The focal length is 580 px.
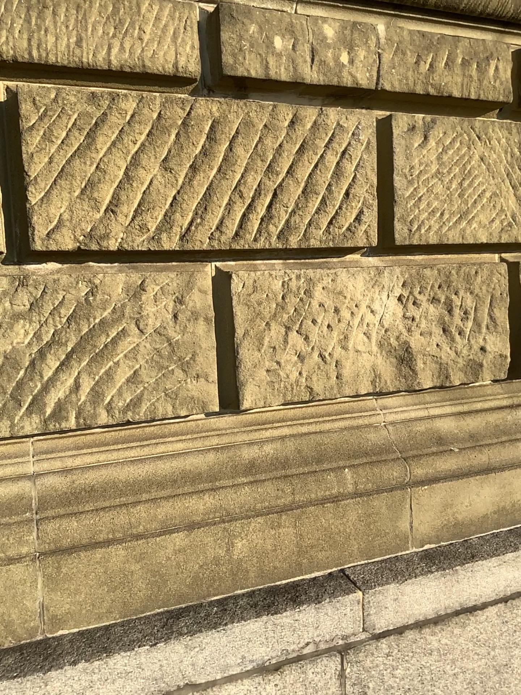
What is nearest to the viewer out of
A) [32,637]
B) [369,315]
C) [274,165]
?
[32,637]

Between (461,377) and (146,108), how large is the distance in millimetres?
1429

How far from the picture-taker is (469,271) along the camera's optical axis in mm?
2104

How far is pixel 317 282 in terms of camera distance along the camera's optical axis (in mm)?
1900

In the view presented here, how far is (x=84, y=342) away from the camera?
5.37 feet

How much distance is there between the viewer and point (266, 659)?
64.2 inches

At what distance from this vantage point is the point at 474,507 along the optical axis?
205 cm

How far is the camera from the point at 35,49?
156 centimetres

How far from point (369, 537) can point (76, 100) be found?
160cm

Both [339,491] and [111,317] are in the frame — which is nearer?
[111,317]

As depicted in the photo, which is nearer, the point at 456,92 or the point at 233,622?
the point at 233,622

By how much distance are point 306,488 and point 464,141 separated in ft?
4.41

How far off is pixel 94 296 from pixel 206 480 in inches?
25.4

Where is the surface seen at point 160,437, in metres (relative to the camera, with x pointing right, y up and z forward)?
(-0.31, -0.31, 1.81)

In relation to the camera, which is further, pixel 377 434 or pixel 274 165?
pixel 377 434

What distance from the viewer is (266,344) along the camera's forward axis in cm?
184

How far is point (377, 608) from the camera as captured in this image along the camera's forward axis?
1.76 m

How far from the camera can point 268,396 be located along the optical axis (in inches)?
73.3

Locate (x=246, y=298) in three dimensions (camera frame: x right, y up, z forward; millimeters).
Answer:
(-39, 130, 1812)

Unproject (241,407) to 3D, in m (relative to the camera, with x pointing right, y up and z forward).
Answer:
(-0.06, -0.22, 1.87)

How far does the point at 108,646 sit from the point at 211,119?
1505mm

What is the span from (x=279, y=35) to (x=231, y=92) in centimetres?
23

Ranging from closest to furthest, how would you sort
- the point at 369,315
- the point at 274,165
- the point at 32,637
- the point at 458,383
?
1. the point at 32,637
2. the point at 274,165
3. the point at 369,315
4. the point at 458,383
